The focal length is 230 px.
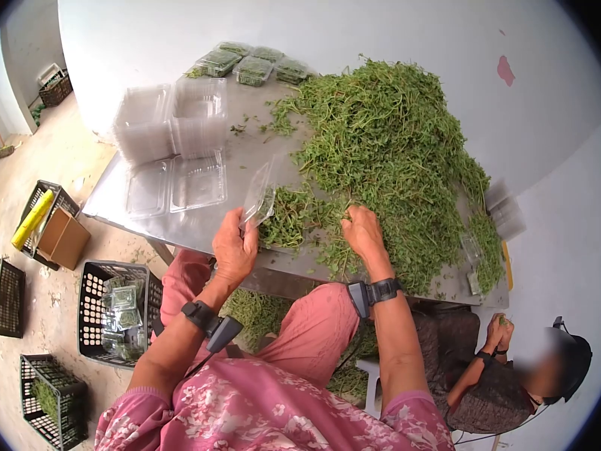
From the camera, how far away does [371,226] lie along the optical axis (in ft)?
1.36

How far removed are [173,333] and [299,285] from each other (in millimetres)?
888

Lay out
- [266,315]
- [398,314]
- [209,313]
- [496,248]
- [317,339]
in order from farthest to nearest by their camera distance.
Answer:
[266,315] > [496,248] > [317,339] > [398,314] > [209,313]

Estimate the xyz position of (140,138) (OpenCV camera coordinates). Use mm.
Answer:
(-297, -168, 336)

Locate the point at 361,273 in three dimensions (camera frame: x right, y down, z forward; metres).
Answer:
(0.131, 0.102, 0.472)

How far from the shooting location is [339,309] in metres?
0.41

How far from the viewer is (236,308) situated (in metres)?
1.08

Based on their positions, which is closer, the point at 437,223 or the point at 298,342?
the point at 298,342

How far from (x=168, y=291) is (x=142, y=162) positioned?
0.32 meters

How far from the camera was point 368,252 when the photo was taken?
399mm

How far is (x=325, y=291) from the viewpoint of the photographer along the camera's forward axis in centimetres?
43.5

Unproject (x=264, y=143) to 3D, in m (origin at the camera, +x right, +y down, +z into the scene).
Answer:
(-0.089, -0.208, 0.553)

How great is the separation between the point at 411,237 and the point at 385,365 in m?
0.33

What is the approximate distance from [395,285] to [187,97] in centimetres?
56.1

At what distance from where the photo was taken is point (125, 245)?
3.351 feet

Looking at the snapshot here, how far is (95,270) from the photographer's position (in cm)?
78.7

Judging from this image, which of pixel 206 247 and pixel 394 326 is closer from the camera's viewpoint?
pixel 394 326

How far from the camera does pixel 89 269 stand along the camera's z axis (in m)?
0.72

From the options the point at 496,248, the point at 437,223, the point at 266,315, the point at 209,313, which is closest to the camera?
the point at 209,313

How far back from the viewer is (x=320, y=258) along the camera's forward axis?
1.499ft

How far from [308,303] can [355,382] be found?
3.301 feet

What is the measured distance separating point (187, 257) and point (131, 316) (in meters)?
0.56

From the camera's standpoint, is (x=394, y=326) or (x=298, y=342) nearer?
(x=394, y=326)
